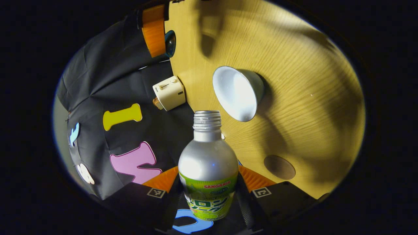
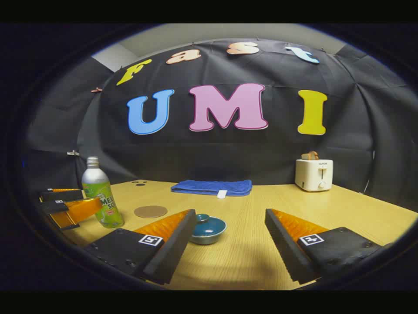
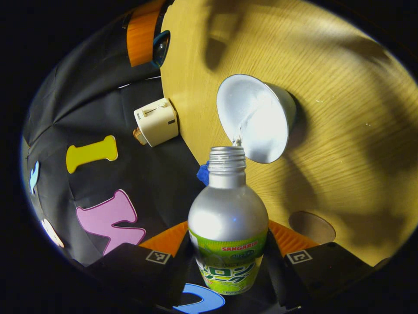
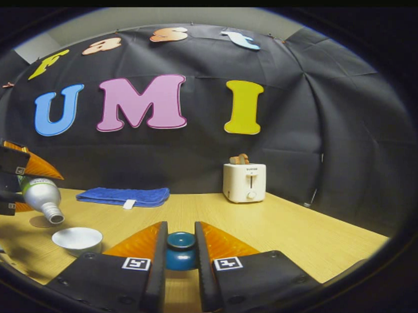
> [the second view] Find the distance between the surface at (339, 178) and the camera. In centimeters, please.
Approx. 48.8 centimeters
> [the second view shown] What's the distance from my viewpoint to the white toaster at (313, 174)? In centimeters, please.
Approx. 43.0 centimeters
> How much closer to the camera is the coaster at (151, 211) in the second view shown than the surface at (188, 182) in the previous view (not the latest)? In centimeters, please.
20.3 centimeters
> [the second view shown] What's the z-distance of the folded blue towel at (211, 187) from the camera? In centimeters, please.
Approx. 62.0 centimeters
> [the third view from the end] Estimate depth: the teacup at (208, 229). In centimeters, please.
Approx. 19.6 centimeters
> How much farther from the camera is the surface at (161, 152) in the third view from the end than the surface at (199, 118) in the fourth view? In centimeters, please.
10.5 centimeters
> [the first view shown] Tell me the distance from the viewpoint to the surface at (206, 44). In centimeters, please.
Approx. 16.9 centimeters
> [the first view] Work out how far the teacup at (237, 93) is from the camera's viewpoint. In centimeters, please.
Approx. 13.4 centimeters
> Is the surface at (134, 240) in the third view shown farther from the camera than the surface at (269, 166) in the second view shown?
No
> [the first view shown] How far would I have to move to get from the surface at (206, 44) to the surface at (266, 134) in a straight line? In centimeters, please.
Approx. 25.0 centimeters
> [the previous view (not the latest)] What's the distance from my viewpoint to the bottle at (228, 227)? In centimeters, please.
Approx. 7.6 centimeters
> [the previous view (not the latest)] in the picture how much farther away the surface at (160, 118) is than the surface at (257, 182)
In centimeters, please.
Approx. 23.2 centimeters
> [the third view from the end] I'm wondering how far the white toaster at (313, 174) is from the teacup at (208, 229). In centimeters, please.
Approx. 48.3 centimeters
